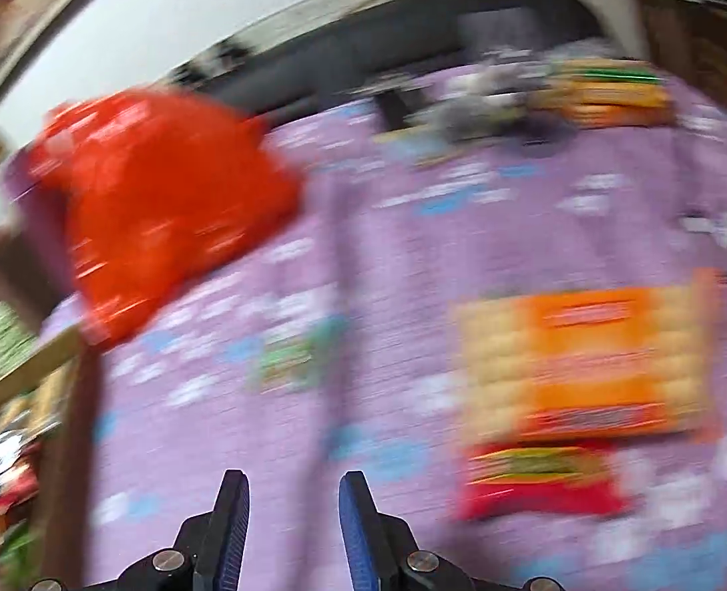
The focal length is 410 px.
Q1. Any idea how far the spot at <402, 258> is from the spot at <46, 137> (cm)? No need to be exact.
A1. 39 cm

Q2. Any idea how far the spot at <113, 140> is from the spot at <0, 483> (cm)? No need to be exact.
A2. 31 cm

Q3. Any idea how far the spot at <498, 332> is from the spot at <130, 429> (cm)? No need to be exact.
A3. 26 cm

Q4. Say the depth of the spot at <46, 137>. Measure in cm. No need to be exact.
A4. 32 cm

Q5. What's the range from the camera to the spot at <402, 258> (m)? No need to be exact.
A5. 0.27 m

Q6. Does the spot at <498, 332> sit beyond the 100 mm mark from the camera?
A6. yes

